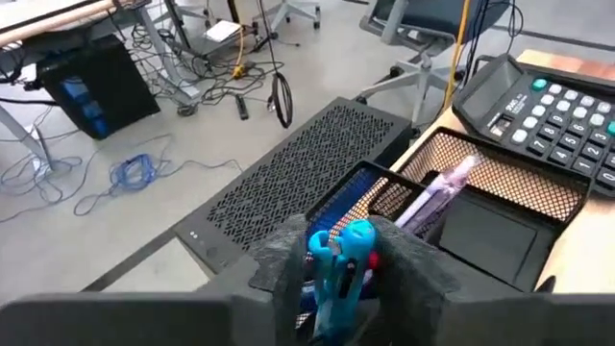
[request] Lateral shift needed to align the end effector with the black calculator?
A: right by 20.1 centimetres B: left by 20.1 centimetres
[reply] A
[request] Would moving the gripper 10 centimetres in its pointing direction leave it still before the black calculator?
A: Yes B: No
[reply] A
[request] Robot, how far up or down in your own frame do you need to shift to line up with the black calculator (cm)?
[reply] up by 1.7 centimetres
